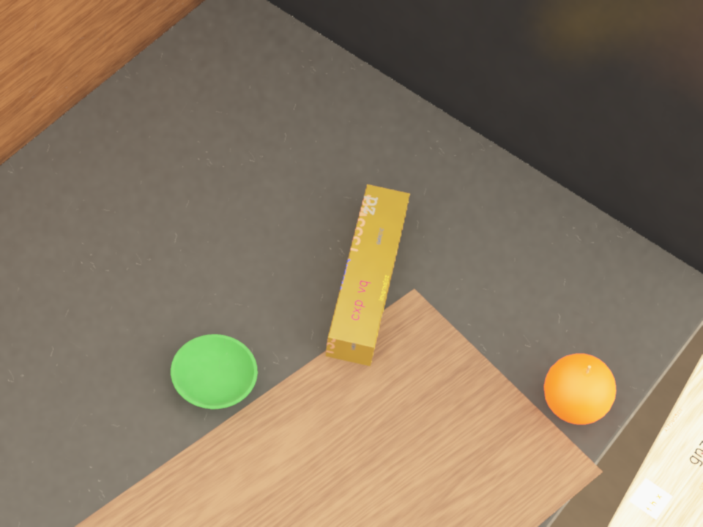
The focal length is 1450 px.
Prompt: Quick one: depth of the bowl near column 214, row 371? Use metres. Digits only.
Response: 1.39

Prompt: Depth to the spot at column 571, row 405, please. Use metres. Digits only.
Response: 1.35

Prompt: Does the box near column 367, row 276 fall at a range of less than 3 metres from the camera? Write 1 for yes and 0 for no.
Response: 1

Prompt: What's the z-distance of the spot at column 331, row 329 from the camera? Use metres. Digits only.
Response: 1.38

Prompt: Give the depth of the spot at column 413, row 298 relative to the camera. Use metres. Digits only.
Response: 1.46

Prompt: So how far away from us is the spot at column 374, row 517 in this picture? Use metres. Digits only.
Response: 1.32

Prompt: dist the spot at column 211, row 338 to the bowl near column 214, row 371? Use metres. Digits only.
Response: 0.03

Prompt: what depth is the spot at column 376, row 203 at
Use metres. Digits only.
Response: 1.48

